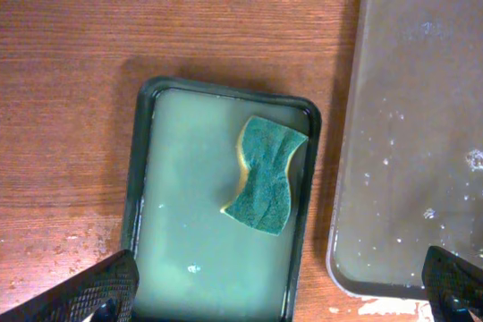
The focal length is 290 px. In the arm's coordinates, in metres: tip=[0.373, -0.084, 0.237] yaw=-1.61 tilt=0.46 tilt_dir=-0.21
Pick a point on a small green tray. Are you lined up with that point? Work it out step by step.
Small green tray: pixel (139, 177)
Going straight down, the gripper lands at: (264, 191)
Error right in the picture ~ -0.136 m
Error up in the picture ~ 0.015 m
Picture right, in the arm's axes = (cos(yaw), sin(yaw)) = (cos(-1.61), sin(-1.61)) = (-0.039, -0.999)
Picture up, in the arm's axes = (-sin(yaw), cos(yaw)) = (0.999, -0.039)
Move = error right * picture right + error up * picture up = -0.136 * (-0.039, -0.999) + 0.015 * (0.999, -0.039) = (0.020, 0.135) m
Target = tip + move = (0.373, -0.084) + (0.020, 0.135) = (0.393, 0.051) m
Length of the move = sqrt(0.020**2 + 0.135**2) = 0.136 m
Lined up (within 0.02 m)? 0.136 >= 0.02, so no
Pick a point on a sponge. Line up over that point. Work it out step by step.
Sponge: pixel (264, 174)
Going straight down, the gripper lands at: (264, 191)
Error right in the picture ~ -0.001 m
Error up in the picture ~ 0.019 m
Picture right, in the arm's axes = (cos(yaw), sin(yaw)) = (cos(-1.61), sin(-1.61)) = (-0.039, -0.999)
Picture up, in the arm's axes = (-sin(yaw), cos(yaw)) = (0.999, -0.039)
Move = error right * picture right + error up * picture up = -0.001 * (-0.039, -0.999) + 0.019 * (0.999, -0.039) = (0.019, 0.000) m
Target = tip + move = (0.373, -0.084) + (0.019, 0.000) = (0.392, -0.084) m
Length of the move = sqrt(0.019**2 + 0.000**2) = 0.019 m
Lined up to begin with (within 0.02 m)? 0.019 < 0.02, so yes
